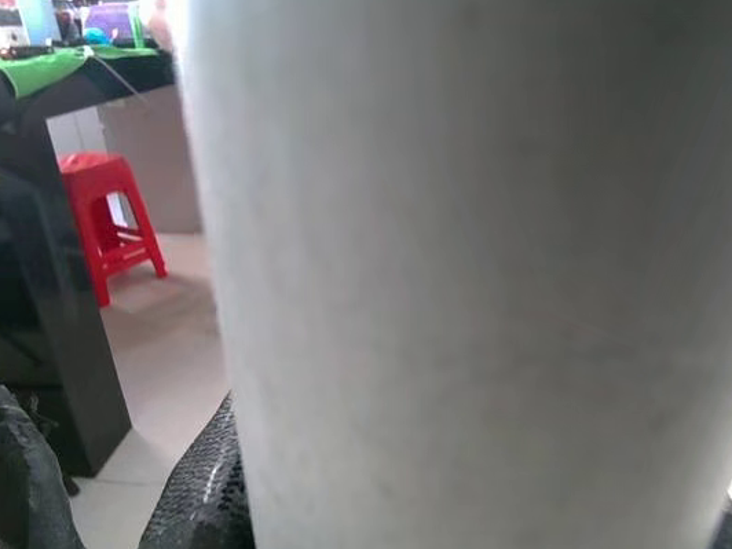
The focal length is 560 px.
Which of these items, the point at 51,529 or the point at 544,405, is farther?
the point at 51,529

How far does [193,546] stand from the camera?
5.7 centimetres

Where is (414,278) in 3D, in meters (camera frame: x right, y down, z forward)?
(0.004, 0.000, 0.049)

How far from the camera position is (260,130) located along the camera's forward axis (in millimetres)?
50

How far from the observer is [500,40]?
0.042 metres

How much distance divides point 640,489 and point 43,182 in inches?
42.80

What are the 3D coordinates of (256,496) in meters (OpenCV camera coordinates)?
(-0.012, 0.024, 0.061)

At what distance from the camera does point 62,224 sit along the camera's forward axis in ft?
3.306

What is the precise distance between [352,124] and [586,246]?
0.022 metres

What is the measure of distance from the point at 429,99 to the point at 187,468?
0.050 m

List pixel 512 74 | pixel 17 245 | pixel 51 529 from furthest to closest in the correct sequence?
pixel 17 245
pixel 51 529
pixel 512 74

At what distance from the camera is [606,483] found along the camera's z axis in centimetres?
5.5

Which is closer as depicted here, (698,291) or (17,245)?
(698,291)

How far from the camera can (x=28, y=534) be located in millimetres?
139

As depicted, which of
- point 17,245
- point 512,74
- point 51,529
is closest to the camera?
point 512,74

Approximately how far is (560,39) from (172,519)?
0.197ft

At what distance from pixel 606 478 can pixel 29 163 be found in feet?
3.488

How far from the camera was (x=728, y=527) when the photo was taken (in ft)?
0.211

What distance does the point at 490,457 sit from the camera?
0.176ft

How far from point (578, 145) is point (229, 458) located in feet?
0.166

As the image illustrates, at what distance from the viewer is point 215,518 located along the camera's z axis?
0.060m

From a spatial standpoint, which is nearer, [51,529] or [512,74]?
[512,74]

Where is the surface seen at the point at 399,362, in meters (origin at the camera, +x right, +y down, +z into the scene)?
(0.003, 0.008, 0.052)
